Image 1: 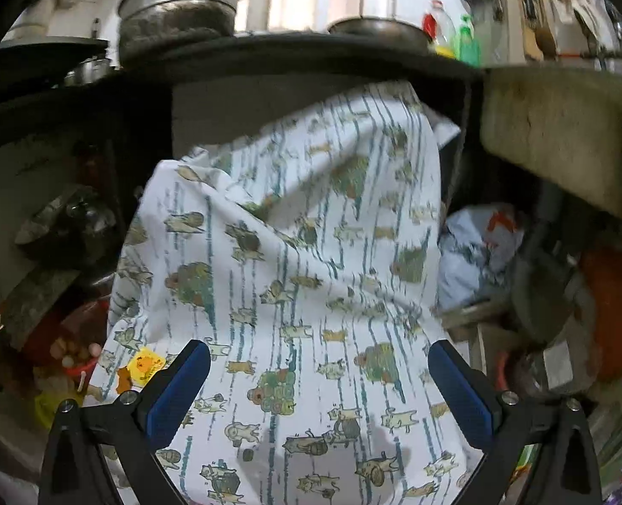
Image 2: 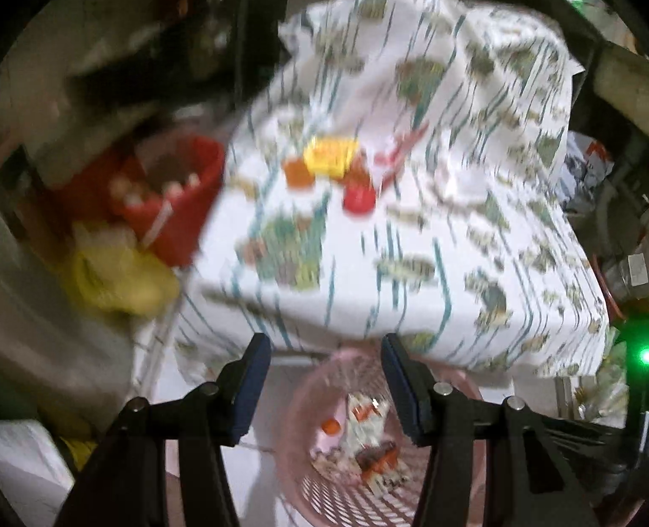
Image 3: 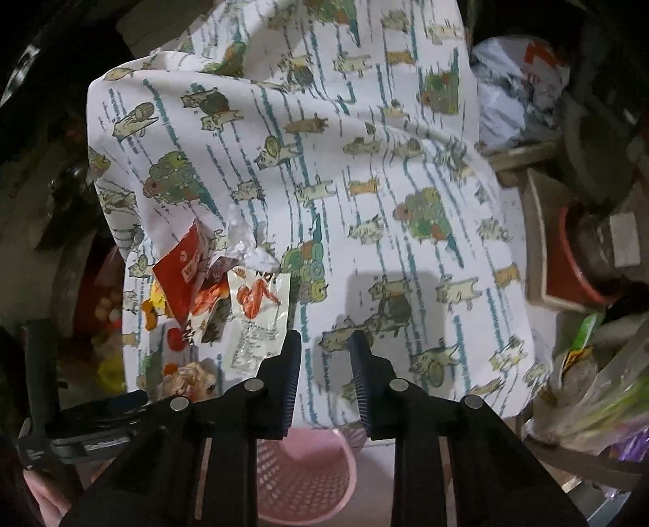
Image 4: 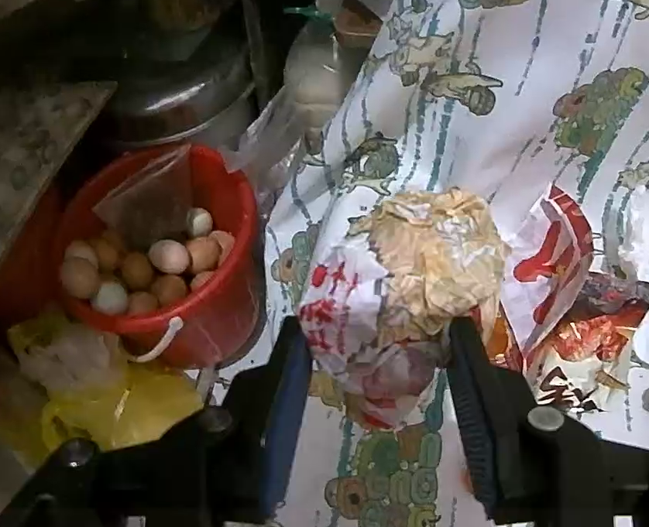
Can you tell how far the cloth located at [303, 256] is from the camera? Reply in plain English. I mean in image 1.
Roughly 34.3 cm from the viewpoint.
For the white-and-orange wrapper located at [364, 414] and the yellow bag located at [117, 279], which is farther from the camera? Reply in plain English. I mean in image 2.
The white-and-orange wrapper is deeper.
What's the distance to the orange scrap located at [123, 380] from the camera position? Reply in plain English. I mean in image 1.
It's roughly 28.6 cm from the lens.
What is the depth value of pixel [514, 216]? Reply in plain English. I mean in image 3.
Estimated at 42.3 cm.
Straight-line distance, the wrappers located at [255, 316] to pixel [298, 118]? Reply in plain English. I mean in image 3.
Roughly 20.5 cm in a straight line.
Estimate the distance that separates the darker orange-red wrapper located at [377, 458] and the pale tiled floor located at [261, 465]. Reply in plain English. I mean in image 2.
Roughly 20.0 cm in a straight line.
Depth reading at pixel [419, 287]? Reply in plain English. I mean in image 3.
Depth: 24.4 cm.
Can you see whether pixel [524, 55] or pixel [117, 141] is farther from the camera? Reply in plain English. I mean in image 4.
Pixel [117, 141].
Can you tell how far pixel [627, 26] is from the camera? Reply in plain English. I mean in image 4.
I'd estimate 20.0 cm.
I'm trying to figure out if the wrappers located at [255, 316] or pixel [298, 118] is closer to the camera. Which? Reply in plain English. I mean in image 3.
It's pixel [298, 118].
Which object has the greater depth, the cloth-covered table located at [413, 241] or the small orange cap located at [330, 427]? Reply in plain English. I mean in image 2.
It would be the small orange cap.
